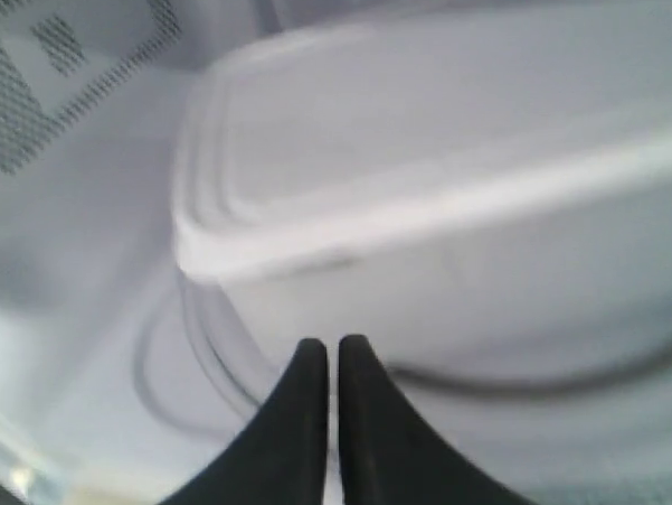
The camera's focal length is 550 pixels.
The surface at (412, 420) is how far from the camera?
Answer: 0.083 metres
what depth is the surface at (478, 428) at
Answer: 0.152 metres
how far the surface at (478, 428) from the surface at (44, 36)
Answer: 0.221 metres
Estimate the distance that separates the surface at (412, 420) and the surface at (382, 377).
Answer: 0.014 metres
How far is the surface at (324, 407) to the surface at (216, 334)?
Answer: 0.111 metres
